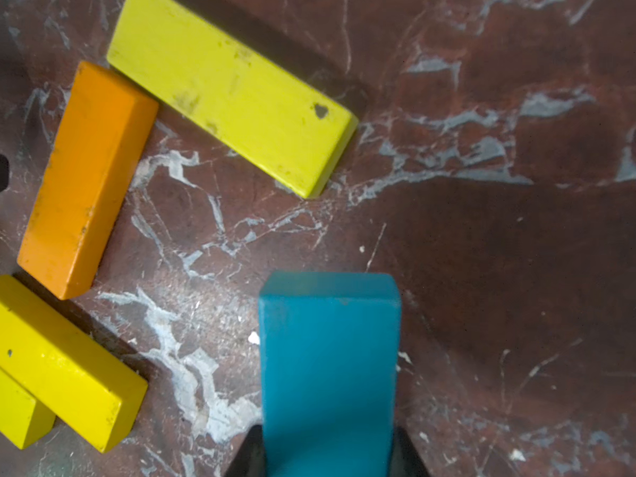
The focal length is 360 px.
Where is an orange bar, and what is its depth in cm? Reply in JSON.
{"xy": [110, 112], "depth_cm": 13.2}
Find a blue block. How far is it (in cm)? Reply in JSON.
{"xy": [326, 316], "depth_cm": 7.3}
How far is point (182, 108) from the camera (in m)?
0.12
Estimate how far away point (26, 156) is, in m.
0.17
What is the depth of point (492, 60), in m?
0.11
